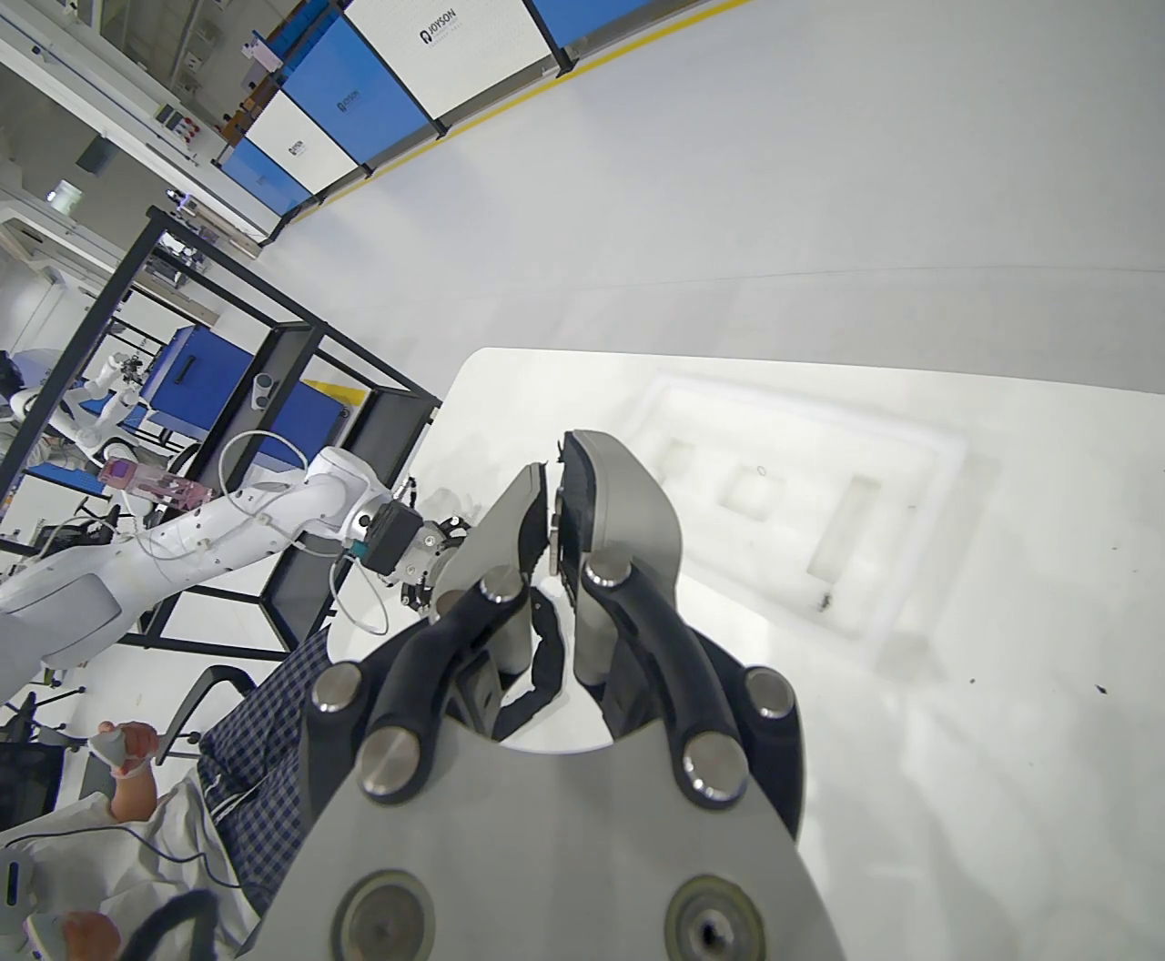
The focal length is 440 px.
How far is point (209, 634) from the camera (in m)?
2.205
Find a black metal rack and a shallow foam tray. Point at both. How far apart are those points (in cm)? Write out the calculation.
Black metal rack: at (386, 429), depth ≈ 127.1 cm
Shallow foam tray: at (806, 509), depth ≈ 39.3 cm
Offset in the image plane ≈ 76.7 cm
Depth offset = 127.1 - 39.3 = 87.8 cm
Distance = √(offset in the image plane² + depth offset²) = √(76.7² + 87.8²) = 116.6 cm
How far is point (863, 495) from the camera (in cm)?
37.1
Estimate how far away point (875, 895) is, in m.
0.279
